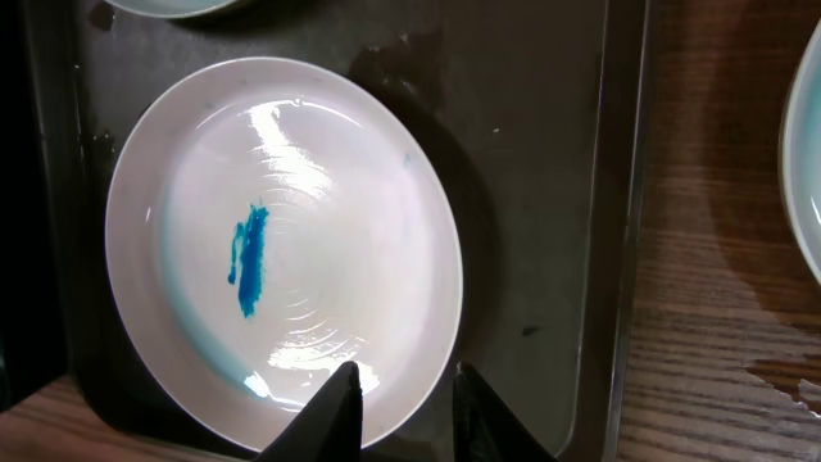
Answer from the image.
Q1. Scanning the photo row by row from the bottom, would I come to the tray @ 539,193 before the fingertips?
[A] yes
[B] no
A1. B

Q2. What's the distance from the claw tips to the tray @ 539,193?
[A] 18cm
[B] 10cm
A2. B

